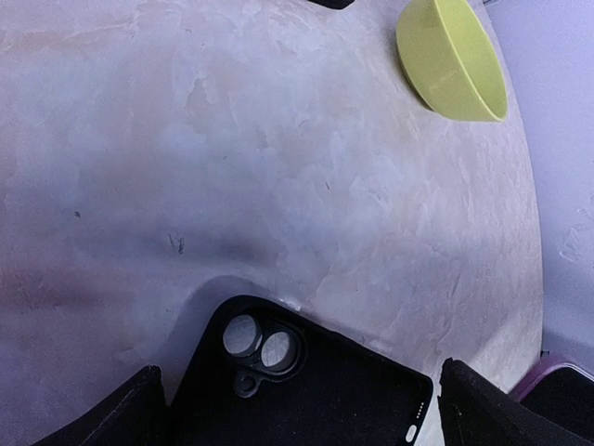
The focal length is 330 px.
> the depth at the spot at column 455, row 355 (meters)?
approx. 0.219 m
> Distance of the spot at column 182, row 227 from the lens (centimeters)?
approx. 10.8 cm
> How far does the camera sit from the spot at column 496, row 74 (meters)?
approx. 0.217 m
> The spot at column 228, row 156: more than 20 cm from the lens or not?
nope
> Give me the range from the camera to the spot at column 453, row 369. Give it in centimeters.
approx. 8.5 cm
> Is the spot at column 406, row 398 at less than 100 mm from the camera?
nope
